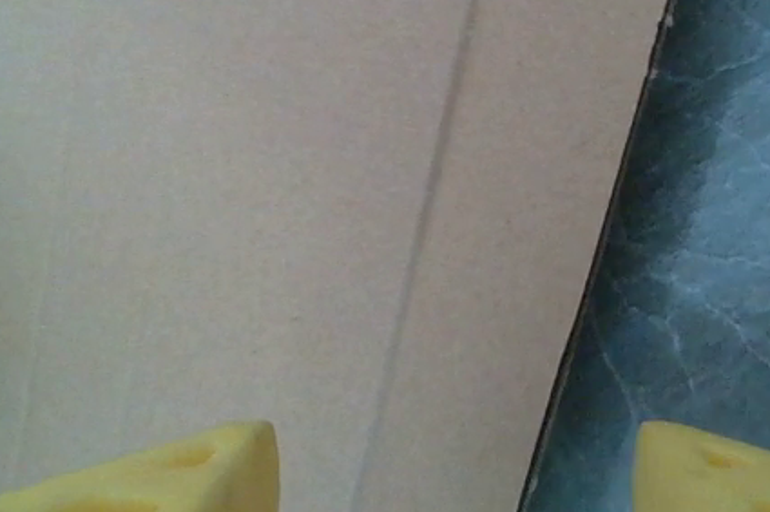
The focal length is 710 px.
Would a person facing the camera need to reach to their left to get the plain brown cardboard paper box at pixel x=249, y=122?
No
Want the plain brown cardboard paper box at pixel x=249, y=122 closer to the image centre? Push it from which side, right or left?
Left
